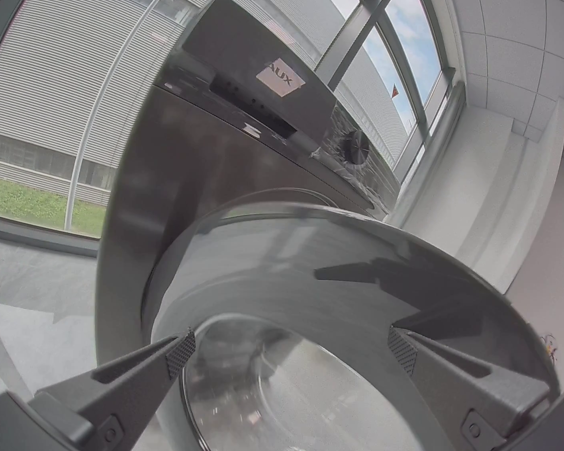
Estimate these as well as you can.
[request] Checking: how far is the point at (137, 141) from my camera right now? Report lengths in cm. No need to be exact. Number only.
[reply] 17
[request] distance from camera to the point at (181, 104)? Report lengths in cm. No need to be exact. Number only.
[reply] 17
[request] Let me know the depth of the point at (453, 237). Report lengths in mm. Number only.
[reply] 2024
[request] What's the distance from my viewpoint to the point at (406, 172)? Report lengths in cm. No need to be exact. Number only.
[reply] 207
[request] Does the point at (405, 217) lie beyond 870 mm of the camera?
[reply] Yes.
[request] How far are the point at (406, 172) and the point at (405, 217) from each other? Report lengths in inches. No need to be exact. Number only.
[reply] 20
